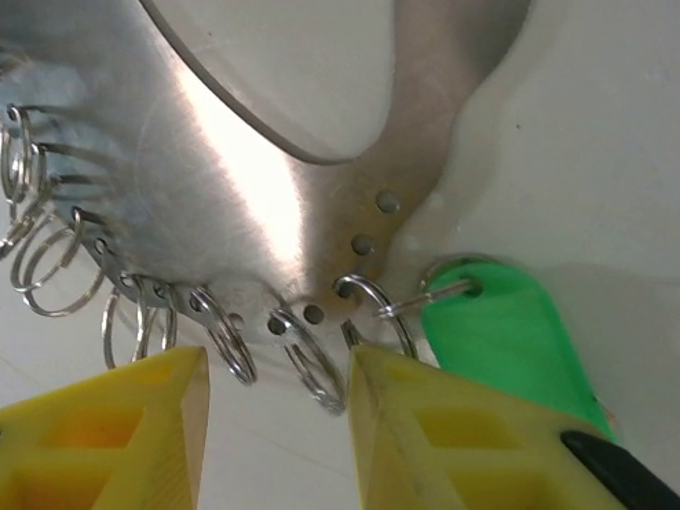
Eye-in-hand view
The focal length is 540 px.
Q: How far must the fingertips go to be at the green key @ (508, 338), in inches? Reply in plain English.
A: It's 1.6 inches.
